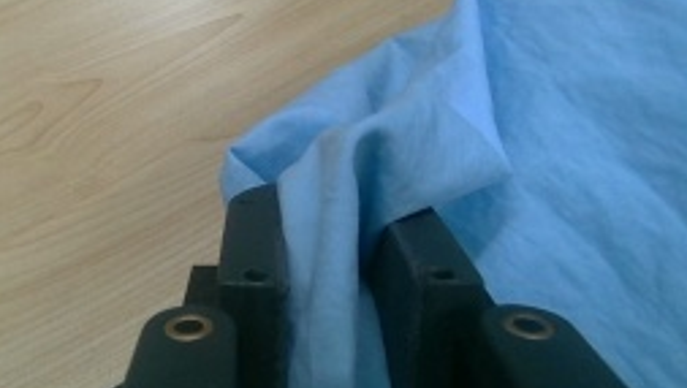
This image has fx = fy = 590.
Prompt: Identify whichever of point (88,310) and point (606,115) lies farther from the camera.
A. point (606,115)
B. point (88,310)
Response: B

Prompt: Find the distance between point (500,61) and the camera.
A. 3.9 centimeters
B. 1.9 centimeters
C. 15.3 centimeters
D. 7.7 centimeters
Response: C

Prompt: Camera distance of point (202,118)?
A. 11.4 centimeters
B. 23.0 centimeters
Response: B

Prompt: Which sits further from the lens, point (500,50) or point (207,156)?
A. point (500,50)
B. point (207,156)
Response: B

